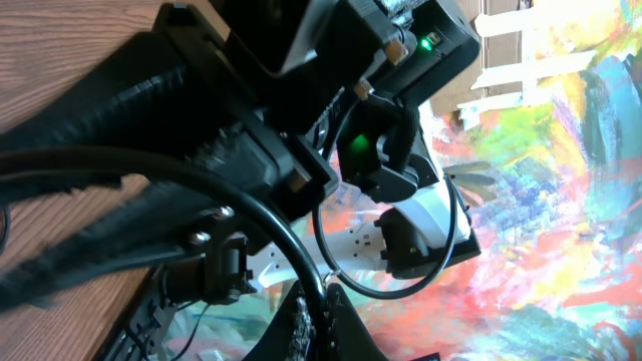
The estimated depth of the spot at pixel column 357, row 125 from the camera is 22.6 centimetres.
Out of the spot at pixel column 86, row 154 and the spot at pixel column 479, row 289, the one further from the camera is the spot at pixel column 479, row 289.
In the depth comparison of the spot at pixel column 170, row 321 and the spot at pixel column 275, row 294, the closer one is the spot at pixel column 170, row 321.
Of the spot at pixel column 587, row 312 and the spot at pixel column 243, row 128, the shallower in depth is the spot at pixel column 243, row 128.
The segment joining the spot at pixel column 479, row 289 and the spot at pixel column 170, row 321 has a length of 115.7 centimetres.
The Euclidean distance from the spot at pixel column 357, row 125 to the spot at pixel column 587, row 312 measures 158.3 centimetres.
